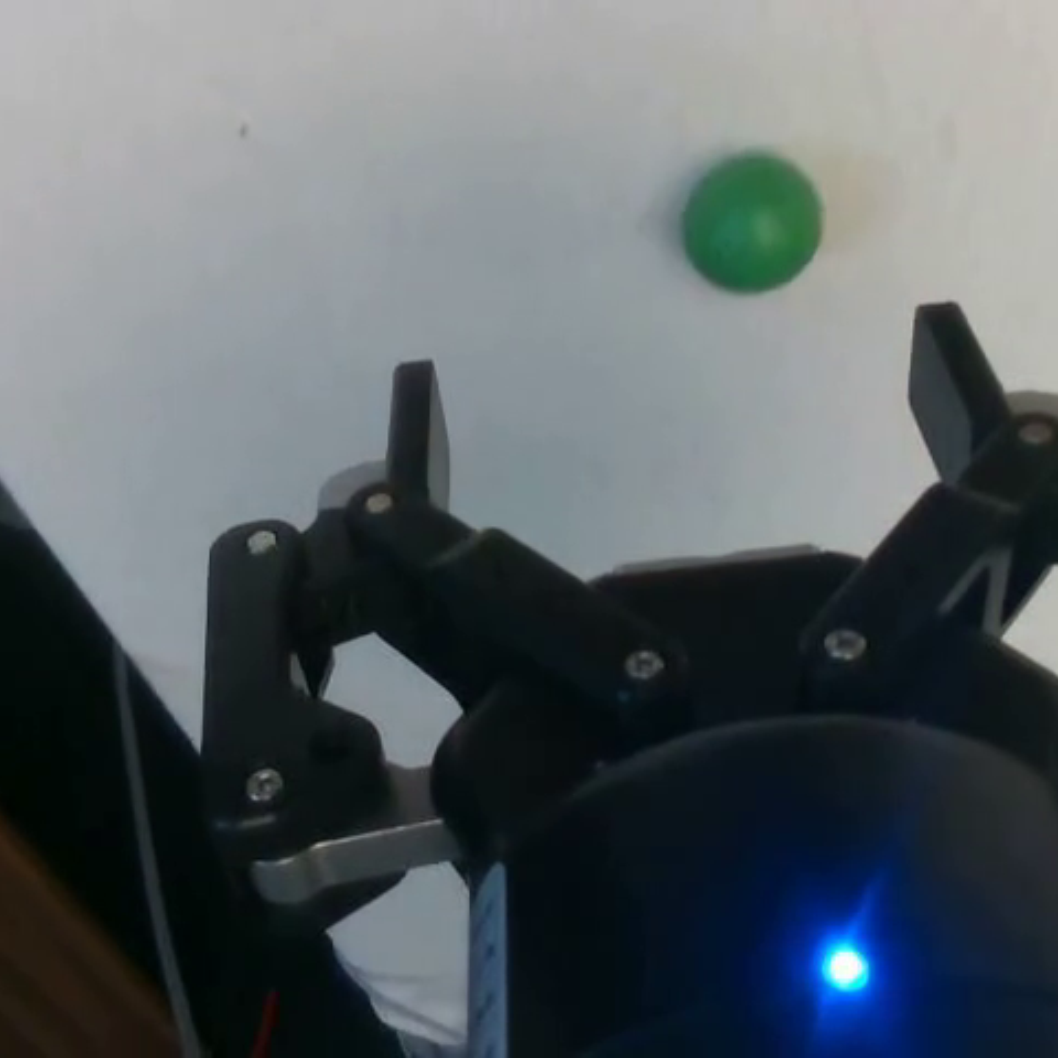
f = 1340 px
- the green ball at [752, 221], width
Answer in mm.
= 42
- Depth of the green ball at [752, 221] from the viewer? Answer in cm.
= 41.1
